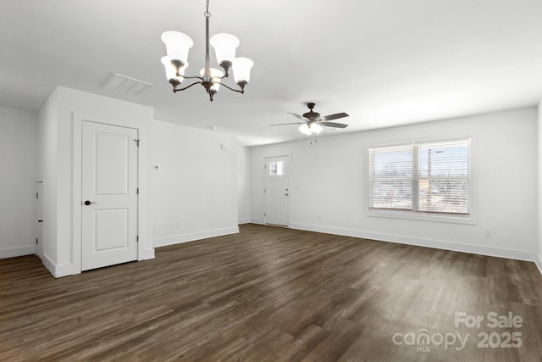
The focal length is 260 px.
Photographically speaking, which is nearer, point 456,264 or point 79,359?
point 79,359

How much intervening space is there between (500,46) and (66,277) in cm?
568

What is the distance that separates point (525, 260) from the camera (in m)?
4.28

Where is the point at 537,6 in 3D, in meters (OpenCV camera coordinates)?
(1.96, -1.29, 1.89)

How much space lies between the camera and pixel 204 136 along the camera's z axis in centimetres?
614

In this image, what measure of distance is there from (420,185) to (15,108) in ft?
25.6

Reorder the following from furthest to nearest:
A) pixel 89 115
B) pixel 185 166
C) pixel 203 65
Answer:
1. pixel 185 166
2. pixel 89 115
3. pixel 203 65

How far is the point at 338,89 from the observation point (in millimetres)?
3555

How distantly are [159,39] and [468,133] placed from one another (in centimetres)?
538

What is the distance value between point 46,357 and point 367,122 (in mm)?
5646

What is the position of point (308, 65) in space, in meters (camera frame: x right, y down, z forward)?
(0.42, -1.28, 2.85)

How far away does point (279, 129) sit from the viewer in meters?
6.00

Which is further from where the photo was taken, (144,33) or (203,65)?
(203,65)

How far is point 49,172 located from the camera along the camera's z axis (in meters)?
3.87

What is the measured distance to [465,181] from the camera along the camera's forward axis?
489cm

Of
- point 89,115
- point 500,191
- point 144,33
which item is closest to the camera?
point 144,33

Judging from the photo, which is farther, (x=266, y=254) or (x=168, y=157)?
(x=168, y=157)

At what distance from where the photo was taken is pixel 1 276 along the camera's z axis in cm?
351

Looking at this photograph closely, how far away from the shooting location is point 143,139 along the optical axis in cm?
430

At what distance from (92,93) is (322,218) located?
559 cm

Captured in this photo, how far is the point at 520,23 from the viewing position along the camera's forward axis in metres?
2.09

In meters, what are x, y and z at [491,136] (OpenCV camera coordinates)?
(3.97, -0.79, 4.62)

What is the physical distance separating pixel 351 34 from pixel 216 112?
295 centimetres
